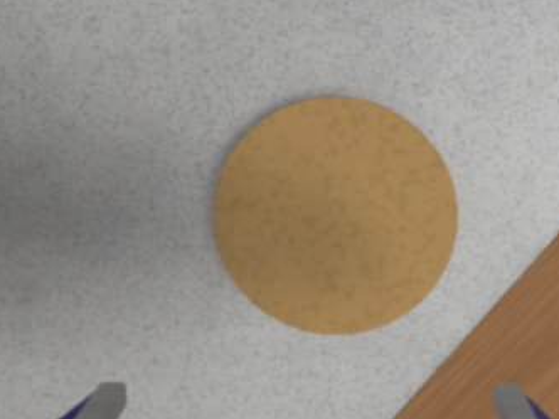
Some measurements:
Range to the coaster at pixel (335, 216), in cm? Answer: Approximately 21.6 cm
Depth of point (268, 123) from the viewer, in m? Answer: Approximately 0.211 m
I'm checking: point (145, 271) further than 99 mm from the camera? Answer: Yep
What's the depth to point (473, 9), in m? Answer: Approximately 0.197 m
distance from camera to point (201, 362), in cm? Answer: Approximately 24.1 cm
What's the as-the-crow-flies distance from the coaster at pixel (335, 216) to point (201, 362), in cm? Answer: Approximately 7.8 cm
